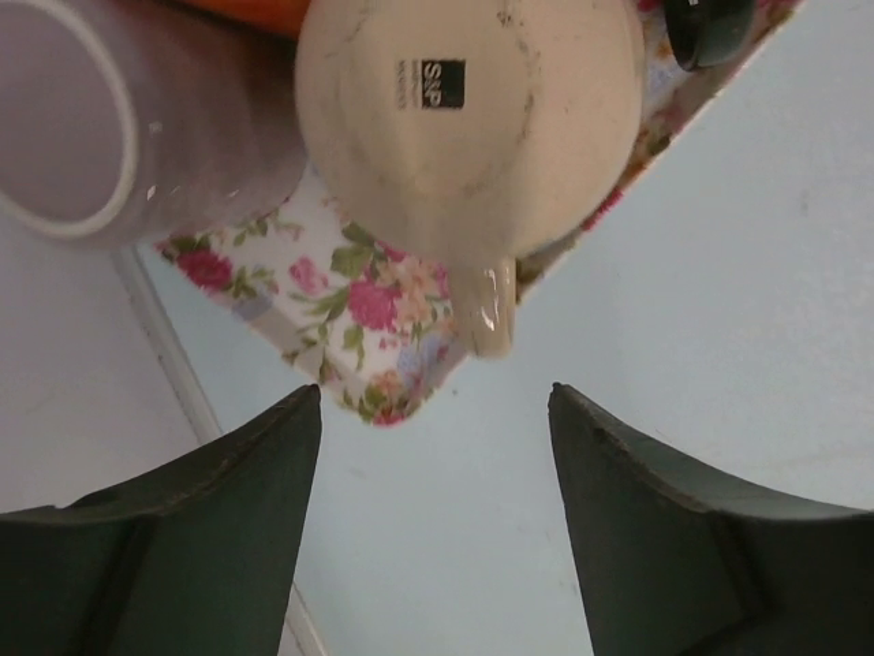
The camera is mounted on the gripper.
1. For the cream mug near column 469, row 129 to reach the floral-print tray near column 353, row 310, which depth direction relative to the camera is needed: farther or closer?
farther
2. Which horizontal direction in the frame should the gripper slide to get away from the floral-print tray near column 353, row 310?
right
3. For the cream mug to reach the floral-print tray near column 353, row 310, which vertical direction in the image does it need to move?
down
